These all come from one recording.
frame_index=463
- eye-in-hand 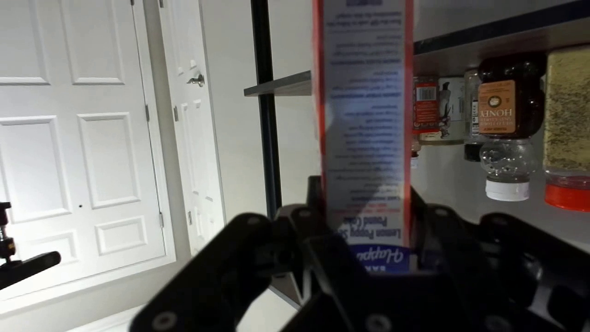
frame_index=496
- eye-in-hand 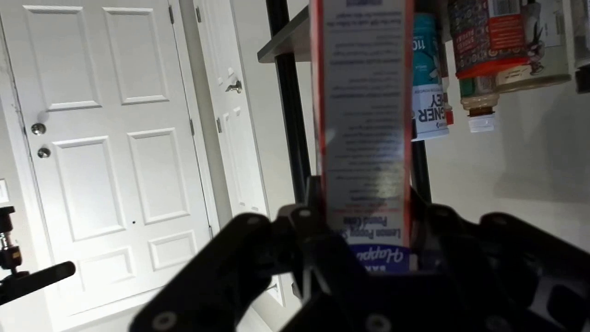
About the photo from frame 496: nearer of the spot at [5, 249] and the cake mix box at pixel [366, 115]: cake mix box at pixel [366, 115]
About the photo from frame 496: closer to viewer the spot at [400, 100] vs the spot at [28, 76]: spot at [400, 100]
